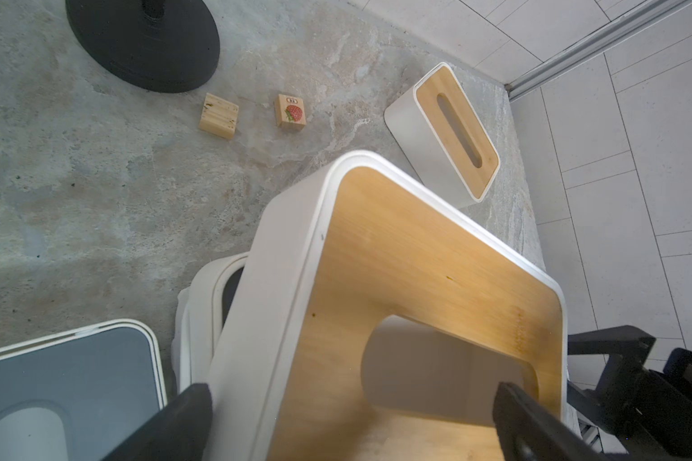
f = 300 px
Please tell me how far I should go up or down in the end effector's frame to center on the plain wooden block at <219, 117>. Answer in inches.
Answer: 1.7 inches up
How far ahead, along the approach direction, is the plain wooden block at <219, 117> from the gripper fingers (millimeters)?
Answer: 226 millimeters
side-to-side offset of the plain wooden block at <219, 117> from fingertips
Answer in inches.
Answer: 4.9 inches to the left
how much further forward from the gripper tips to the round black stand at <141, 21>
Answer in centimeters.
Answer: 23.8 centimeters
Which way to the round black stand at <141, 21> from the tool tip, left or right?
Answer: Left
